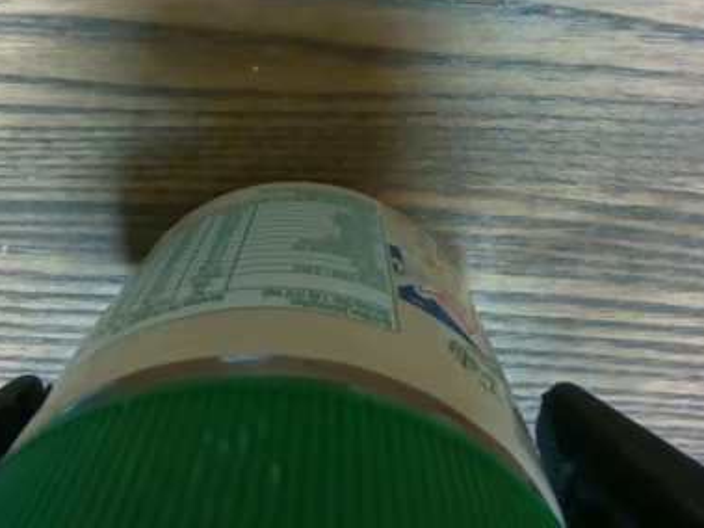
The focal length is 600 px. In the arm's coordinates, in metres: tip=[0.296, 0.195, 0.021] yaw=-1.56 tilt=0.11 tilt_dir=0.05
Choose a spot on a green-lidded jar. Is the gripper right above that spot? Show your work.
Green-lidded jar: at (262, 268)
Going straight down, the gripper lands at: (312, 319)
Error right in the picture ≈ -0.006 m
Error up in the picture ≈ 0.028 m
Picture right, in the arm's axes = (cos(yaw), sin(yaw)) = (cos(-1.56), sin(-1.56)) = (0.011, -1.000)
Picture up, in the arm's axes = (-sin(yaw), cos(yaw)) = (1.000, 0.011)
Move = error right × picture right + error up × picture up = -0.006 × (0.011, -1.000) + 0.028 × (1.000, 0.011) = (0.028, 0.006) m
New position = tip + move = (0.296, 0.195) + (0.028, 0.006) = (0.324, 0.201) m
Length of the move = √(0.028² + 0.006²) = 0.029 m
Lined up (within 0.02 m)? 0.029 ≥ 0.02, so no
